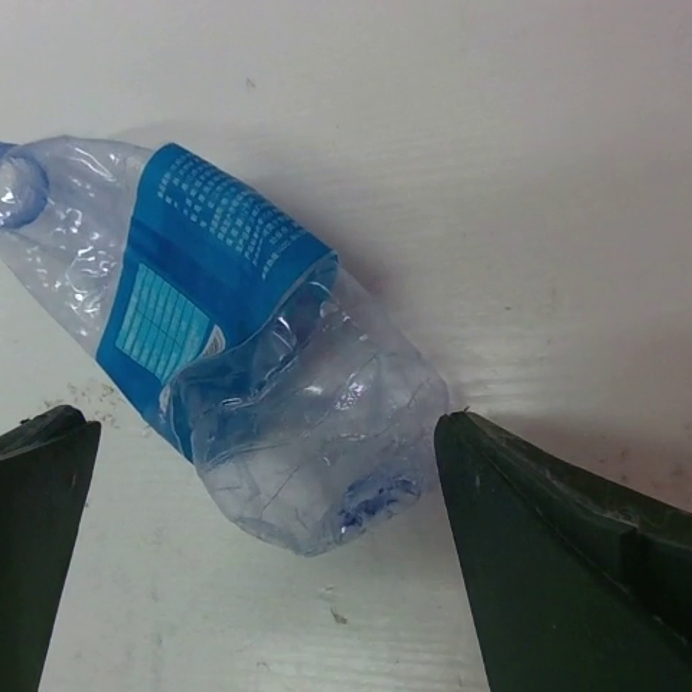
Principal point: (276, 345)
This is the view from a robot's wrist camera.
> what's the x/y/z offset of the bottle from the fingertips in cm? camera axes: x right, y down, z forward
[-0.5, -1.7, 2.5]
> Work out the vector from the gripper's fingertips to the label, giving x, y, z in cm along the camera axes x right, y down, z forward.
[-1.3, -4.4, 2.6]
